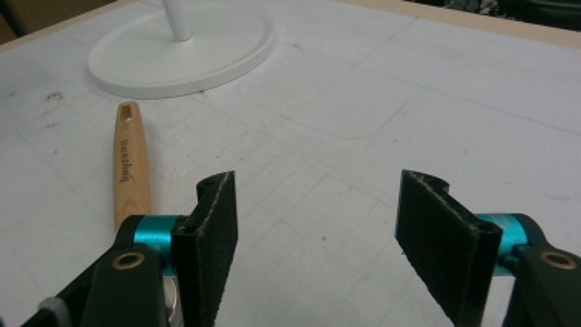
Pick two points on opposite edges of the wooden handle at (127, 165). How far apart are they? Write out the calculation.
Actual span: about 2.1 cm
Opposite edges: (114, 165), (147, 165)
Apparent span = 147 - 114 = 33 px
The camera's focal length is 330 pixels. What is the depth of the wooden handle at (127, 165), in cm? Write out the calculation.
Depth = focal length * actual span / apparent span = 330 * 2.1 / 33 = 21.0 cm
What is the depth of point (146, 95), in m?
0.309
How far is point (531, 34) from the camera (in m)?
0.324
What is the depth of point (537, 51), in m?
0.302
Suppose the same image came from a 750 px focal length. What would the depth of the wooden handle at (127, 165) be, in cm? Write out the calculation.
Depth = focal length * actual span / apparent span = 750 * 2.1 / 33 = 47.7 cm
